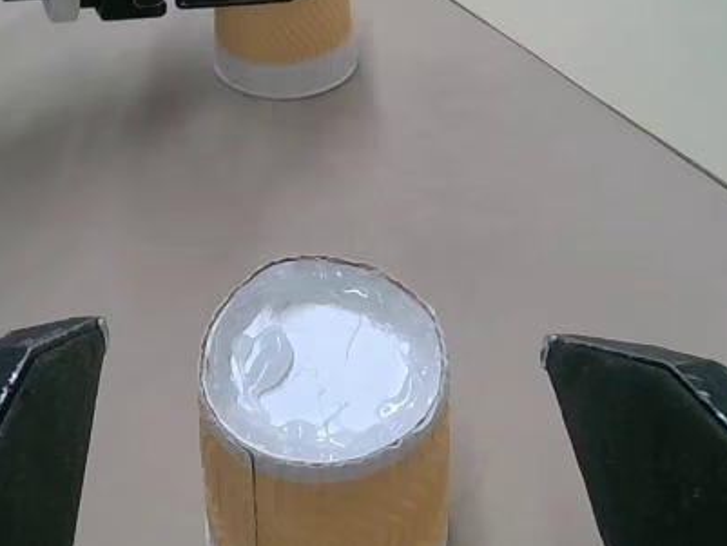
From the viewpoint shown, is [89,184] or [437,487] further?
[89,184]

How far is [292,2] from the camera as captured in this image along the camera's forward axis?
1.030 feet

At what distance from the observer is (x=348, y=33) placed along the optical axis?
1.140 ft

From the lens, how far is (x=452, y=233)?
0.28 metres

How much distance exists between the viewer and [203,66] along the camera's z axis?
0.36 meters

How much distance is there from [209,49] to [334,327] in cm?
26.5

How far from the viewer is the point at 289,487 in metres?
0.14

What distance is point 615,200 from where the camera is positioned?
0.992 feet

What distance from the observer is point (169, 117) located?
0.33 m

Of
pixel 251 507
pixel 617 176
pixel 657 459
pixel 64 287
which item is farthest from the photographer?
pixel 617 176

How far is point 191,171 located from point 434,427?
199 millimetres

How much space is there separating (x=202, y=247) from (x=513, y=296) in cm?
11.8

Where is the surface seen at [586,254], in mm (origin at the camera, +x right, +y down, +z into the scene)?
(83, -6, 280)

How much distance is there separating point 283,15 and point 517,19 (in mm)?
145

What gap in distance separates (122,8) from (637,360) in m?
0.27

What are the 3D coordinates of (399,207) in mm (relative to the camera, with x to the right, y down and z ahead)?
(14, -26, 294)

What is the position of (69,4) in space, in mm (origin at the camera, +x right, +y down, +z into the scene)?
(-118, -108, 279)

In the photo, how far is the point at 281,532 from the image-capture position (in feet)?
0.47

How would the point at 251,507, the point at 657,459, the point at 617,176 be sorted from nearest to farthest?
1. the point at 657,459
2. the point at 251,507
3. the point at 617,176

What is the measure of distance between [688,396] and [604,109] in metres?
0.29

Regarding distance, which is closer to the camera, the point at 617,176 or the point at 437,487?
the point at 437,487

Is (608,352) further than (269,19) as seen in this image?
No

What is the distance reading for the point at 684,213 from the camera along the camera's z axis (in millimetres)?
299
